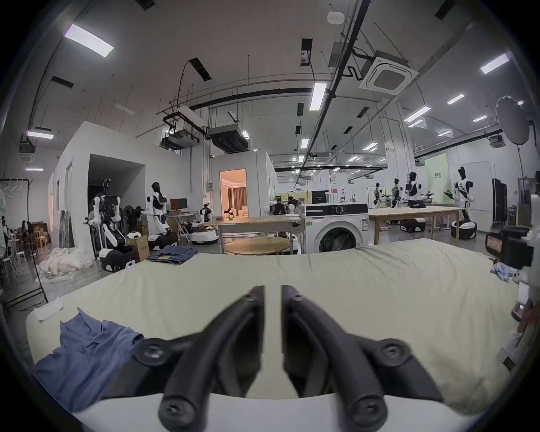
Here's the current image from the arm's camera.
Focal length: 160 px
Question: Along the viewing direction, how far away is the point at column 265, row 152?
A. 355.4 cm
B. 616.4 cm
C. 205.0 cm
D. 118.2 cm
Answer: B. 616.4 cm

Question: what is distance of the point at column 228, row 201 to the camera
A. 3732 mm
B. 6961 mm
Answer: B. 6961 mm

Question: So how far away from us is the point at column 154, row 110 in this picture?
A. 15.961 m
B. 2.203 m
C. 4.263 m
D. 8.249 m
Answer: C. 4.263 m

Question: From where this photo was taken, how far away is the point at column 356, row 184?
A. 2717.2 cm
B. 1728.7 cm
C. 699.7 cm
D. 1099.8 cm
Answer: C. 699.7 cm

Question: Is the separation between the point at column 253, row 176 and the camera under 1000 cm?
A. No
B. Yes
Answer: B. Yes

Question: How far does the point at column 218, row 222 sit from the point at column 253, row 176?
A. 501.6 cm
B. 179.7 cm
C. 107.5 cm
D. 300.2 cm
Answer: A. 501.6 cm

